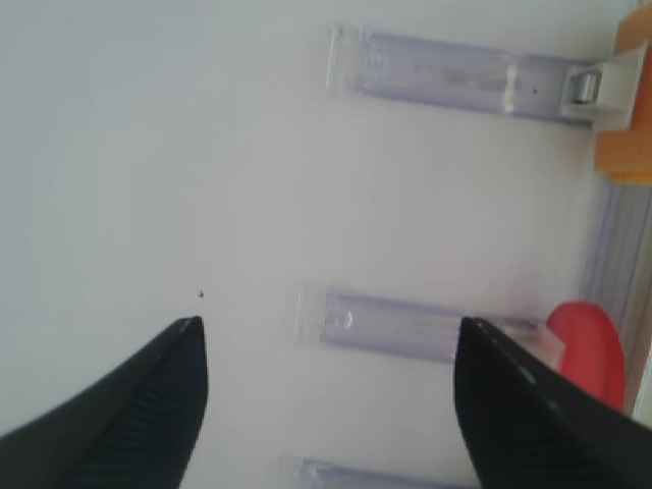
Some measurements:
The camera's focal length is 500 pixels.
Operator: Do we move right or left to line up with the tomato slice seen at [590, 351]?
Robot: right
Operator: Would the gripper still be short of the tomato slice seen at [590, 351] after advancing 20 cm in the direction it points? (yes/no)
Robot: No
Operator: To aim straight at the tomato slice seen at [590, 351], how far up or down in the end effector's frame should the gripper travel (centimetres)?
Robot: 7.5 down
